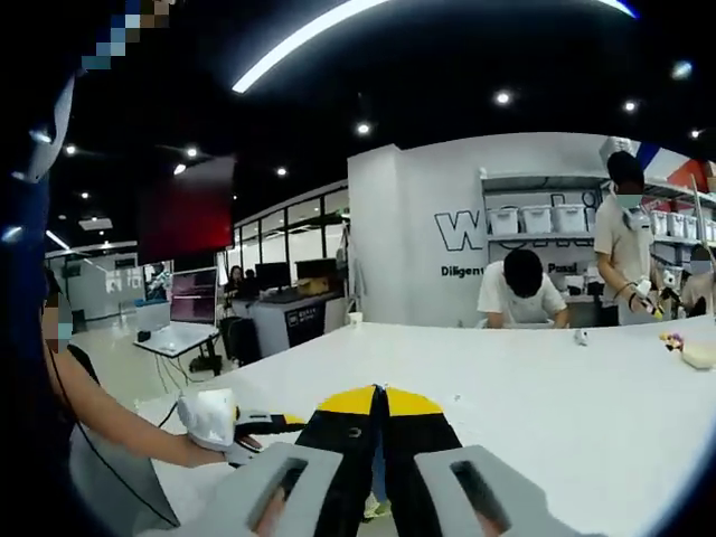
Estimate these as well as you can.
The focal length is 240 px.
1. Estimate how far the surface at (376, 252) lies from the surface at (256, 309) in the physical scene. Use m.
1.55 meters
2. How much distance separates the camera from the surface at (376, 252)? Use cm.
283 centimeters
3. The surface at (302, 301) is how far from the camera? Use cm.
244 centimeters
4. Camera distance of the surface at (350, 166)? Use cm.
290 centimeters
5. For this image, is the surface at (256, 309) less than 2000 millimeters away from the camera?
No
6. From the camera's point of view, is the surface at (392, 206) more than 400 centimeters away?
No
